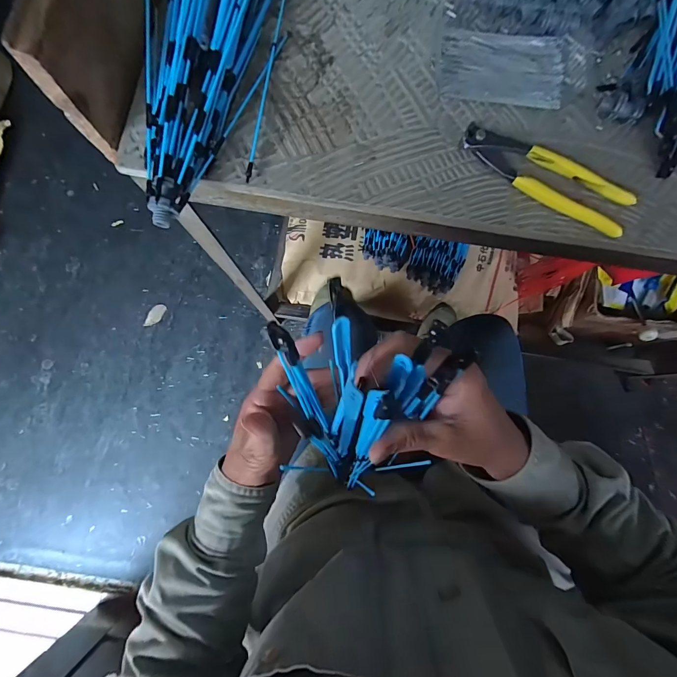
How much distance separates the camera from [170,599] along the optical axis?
0.28m

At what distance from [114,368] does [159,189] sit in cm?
92.9

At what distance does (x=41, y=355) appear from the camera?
1.03 m

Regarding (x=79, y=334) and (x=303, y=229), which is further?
(x=79, y=334)

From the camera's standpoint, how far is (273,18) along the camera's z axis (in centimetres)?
34.8

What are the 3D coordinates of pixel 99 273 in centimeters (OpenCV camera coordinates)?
(-72.7, -19.9, 107.9)

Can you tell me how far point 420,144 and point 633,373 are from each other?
3.222ft

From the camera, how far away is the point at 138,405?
3.340ft

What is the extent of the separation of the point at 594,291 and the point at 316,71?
0.85 m

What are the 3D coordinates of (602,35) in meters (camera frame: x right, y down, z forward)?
(0.272, -0.311, 0.354)

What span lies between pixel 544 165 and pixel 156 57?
0.36 meters

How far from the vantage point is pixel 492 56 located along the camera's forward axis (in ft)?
1.14

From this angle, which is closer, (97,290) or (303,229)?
(303,229)

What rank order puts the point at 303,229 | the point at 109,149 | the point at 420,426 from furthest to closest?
the point at 303,229, the point at 109,149, the point at 420,426

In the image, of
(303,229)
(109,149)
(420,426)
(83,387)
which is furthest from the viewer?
(83,387)

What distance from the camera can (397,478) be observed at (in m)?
0.40

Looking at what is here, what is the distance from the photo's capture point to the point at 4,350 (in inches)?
40.74

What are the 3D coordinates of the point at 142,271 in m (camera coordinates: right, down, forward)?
(-0.597, -0.206, 1.082)

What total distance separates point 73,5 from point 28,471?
114.1 centimetres

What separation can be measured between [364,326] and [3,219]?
1230 mm

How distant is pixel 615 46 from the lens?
1.166 feet

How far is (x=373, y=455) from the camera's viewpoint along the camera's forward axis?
8.07 inches

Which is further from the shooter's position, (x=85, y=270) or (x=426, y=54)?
(x=85, y=270)
